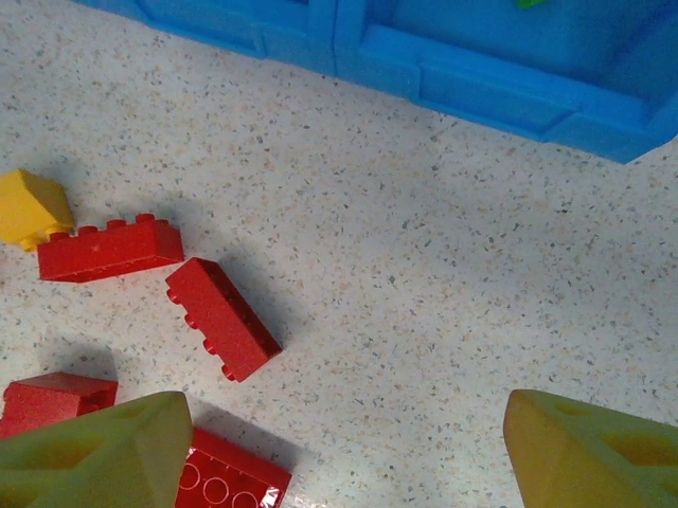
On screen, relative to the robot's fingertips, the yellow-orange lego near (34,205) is higher.
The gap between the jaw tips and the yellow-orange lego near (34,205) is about 21.9 centimeters.
